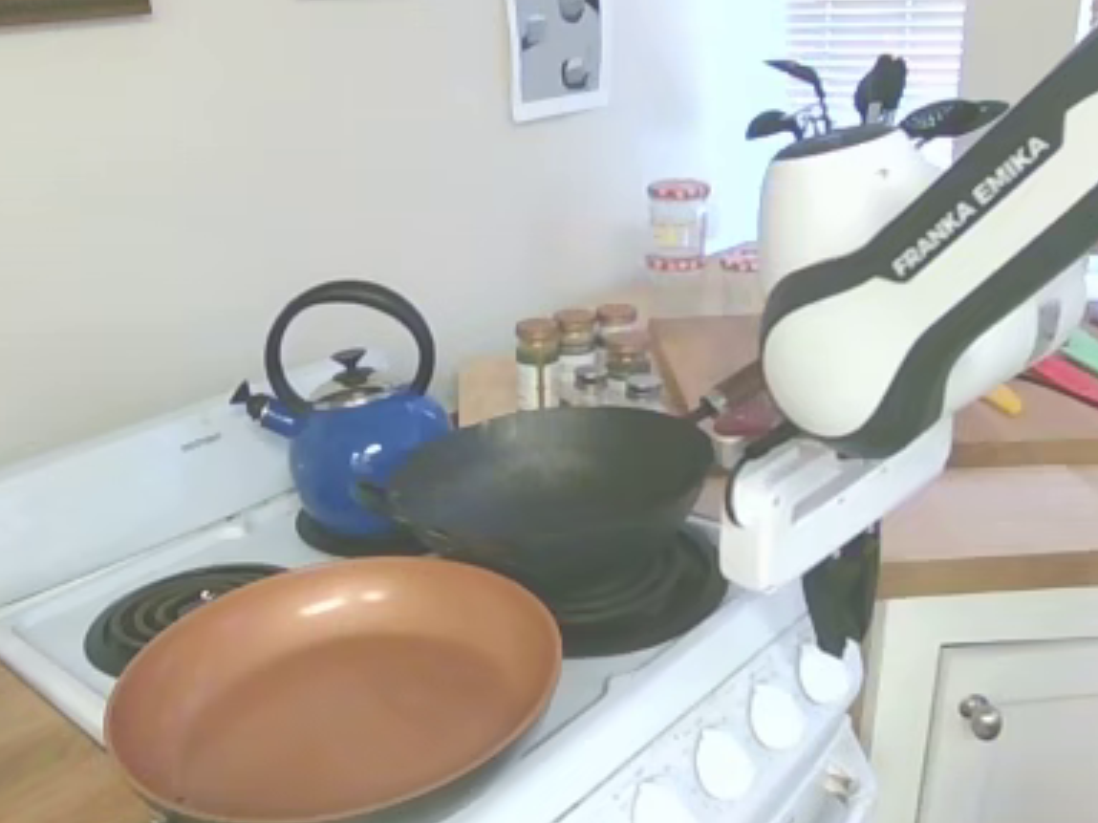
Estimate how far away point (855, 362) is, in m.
0.512
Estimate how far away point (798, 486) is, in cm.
66.4
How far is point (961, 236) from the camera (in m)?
0.461
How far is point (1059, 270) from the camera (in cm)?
45.0
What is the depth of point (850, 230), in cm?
60.7
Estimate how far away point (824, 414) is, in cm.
53.4
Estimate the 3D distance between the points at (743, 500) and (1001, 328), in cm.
18.0
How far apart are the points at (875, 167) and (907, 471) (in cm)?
22.9
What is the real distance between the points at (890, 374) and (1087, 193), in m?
0.112
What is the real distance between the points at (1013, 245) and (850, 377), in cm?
9.3
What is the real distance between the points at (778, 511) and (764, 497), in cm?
1.5
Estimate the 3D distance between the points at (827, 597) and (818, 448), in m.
0.123
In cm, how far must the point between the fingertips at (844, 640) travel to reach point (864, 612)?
2.8
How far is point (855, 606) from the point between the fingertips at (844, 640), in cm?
2.9
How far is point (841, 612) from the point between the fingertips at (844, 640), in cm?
4.4
